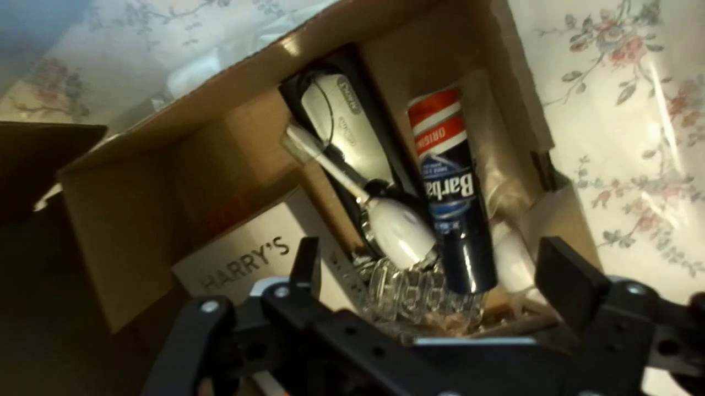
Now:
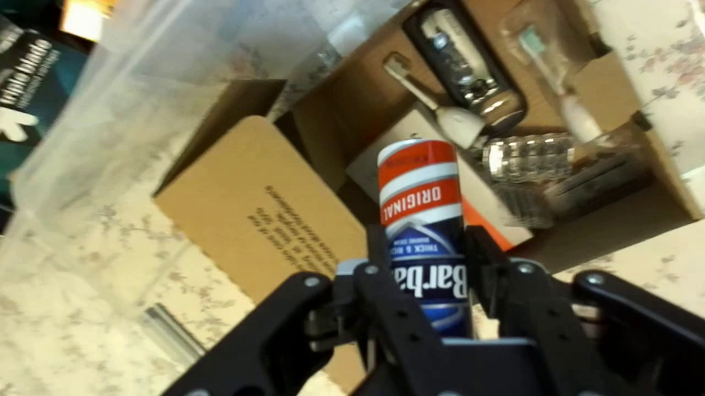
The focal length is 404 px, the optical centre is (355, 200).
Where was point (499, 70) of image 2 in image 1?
[406, 172]
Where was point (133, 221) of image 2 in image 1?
out of view
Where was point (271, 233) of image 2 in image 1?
out of view
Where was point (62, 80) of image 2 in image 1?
out of view
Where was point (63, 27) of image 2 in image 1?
out of view
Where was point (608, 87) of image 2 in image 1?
hidden
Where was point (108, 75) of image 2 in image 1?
out of view
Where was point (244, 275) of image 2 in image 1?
out of view
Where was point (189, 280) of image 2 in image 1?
out of view
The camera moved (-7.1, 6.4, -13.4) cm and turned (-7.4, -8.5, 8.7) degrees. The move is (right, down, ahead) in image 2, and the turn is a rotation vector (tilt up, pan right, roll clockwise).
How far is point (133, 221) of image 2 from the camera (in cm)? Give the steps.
In image 1: out of view, so can't triangulate
Depth by eye ≈ 62.4 cm
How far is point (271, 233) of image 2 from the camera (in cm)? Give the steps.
In image 1: out of view, so can't triangulate
Depth by eye ≈ 28.1 cm
